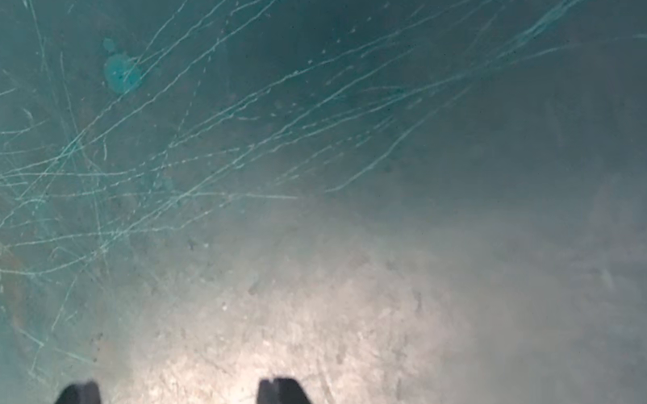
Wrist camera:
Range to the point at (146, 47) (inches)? 6.3in
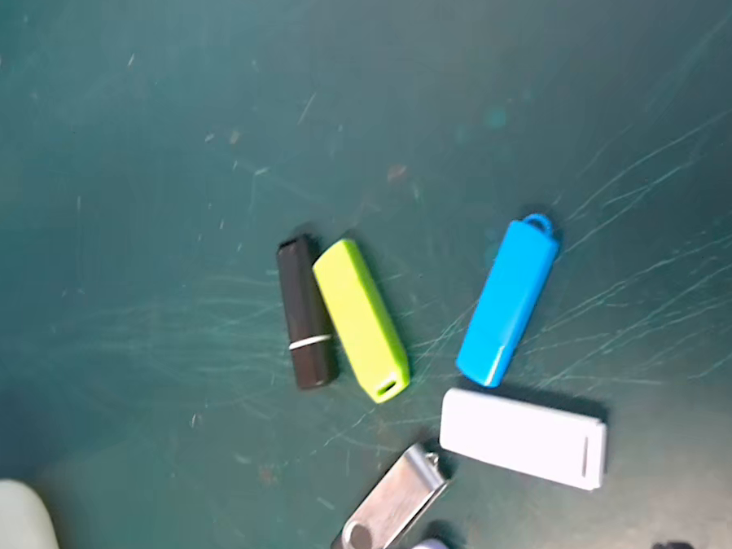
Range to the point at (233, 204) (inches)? 10.9in
